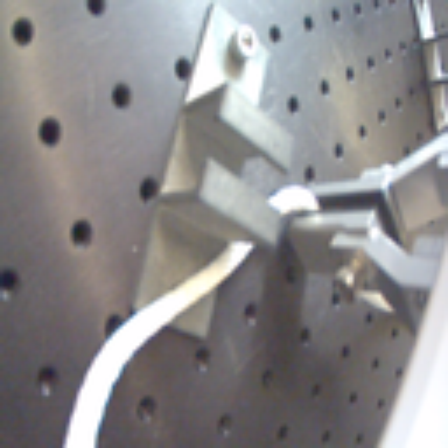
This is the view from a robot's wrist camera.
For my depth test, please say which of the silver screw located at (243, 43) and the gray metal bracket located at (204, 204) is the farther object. silver screw
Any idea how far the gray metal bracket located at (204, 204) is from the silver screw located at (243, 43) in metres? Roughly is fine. 0.06
